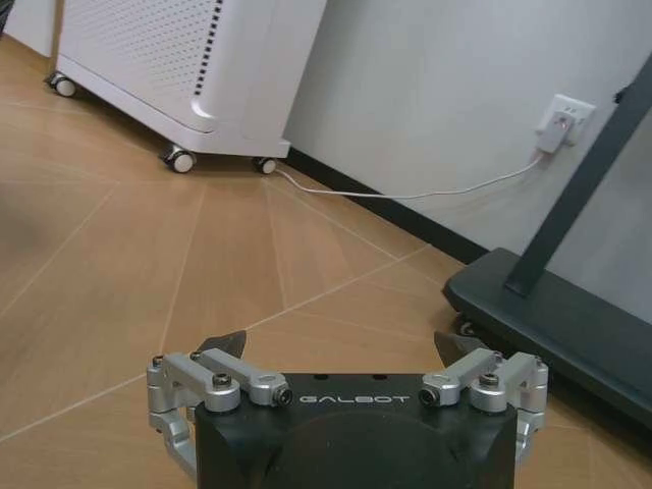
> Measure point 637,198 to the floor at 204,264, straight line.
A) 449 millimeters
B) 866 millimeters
B) 866 millimeters
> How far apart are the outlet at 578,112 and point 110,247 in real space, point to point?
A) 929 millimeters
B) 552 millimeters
A) 929 millimeters
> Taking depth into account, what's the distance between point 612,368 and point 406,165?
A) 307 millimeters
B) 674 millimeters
B) 674 millimeters
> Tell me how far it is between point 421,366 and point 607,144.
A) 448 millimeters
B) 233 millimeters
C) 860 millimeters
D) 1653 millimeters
A) 448 millimeters
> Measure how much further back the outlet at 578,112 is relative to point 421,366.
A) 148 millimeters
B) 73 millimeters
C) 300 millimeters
C) 300 millimeters
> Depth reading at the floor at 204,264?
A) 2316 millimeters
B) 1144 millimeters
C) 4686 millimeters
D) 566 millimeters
D) 566 millimeters
